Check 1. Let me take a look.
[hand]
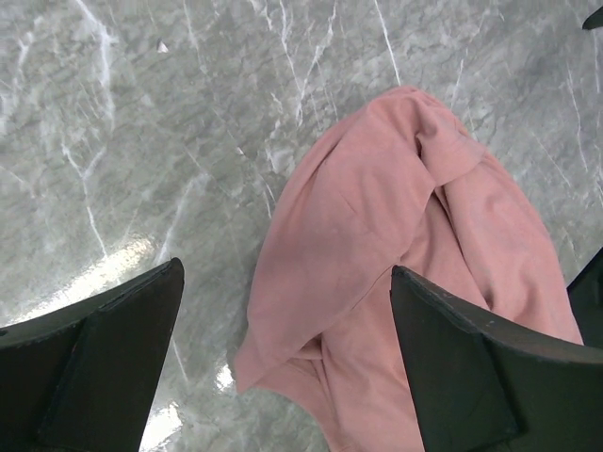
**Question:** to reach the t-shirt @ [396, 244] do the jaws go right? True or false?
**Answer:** True

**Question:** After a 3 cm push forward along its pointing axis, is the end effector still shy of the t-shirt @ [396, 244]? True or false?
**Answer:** True

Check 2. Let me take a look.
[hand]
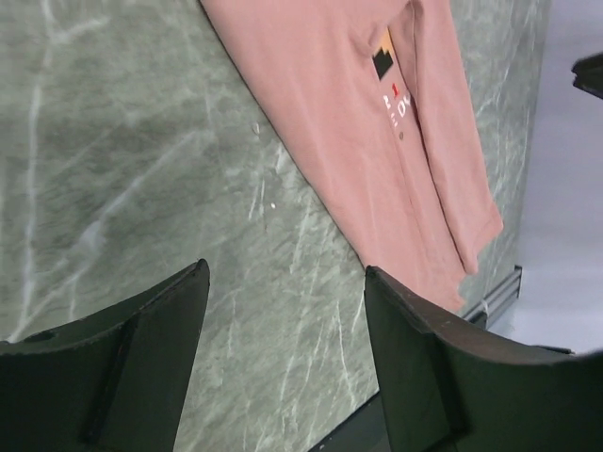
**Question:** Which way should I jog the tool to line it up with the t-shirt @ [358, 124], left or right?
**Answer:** right

